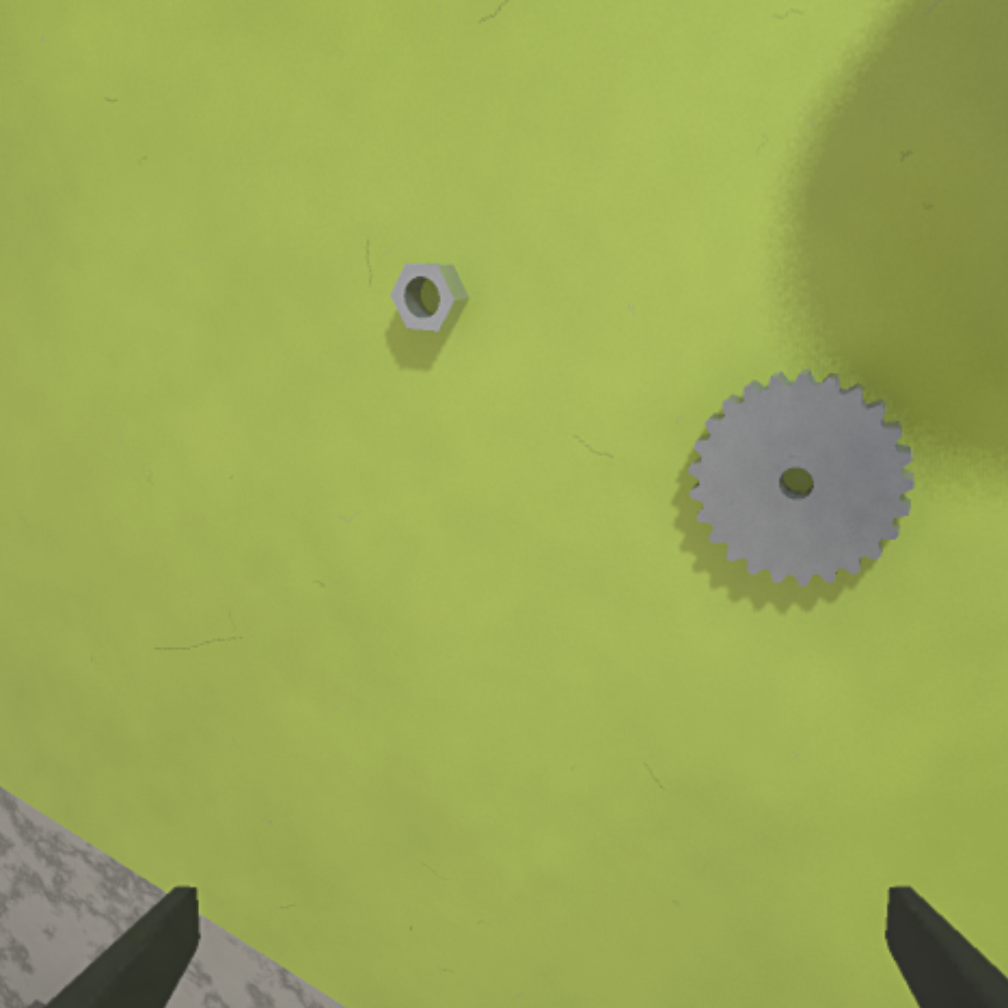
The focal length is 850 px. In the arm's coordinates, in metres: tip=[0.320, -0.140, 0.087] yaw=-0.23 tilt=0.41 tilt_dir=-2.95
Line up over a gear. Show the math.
Gear: pixel (827, 452)
Going straight down, the gripper lands at: (704, 615)
Error right in the picture ≈ 0.026 m
Error up in the picture ≈ 0.048 m
Picture right, in the arm's axes = (cos(yaw), sin(yaw)) = (cos(-0.23), sin(-0.23)) = (0.974, -0.228)
Picture up, in the arm's axes = (-sin(yaw), cos(yaw)) = (0.228, 0.974)
Move = error right × picture right + error up × picture up = 0.026 × (0.974, -0.228) + 0.048 × (0.228, 0.974) = (0.036, 0.041) m
Target = tip + move = (0.320, -0.140) + (0.036, 0.041) = (0.356, -0.099) m
Distance to move = √(0.036² + 0.041²) = 0.055 m
Lined up already (within 0.02 m)? 0.055 ≥ 0.02, so no
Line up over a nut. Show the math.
Nut: pixel (413, 301)
Going straight down, the gripper lands at: (704, 615)
Error right in the picture ≈ -0.082 m
Error up in the picture ≈ 0.076 m
Picture right, in the arm's axes = (cos(yaw), sin(yaw)) = (cos(-0.23), sin(-0.23)) = (0.974, -0.228)
Picture up, in the arm's axes = (-sin(yaw), cos(yaw)) = (0.228, 0.974)
Move = error right × picture right + error up × picture up = -0.082 × (0.974, -0.228) + 0.076 × (0.228, 0.974) = (-0.063, 0.093) m
Target = tip + move = (0.320, -0.140) + (-0.063, 0.093) = (0.257, -0.047) m
Distance to move = √((-0.063)² + 0.093²) = 0.112 m
Lined up already (within 0.02 m)? 0.112 ≥ 0.02, so no
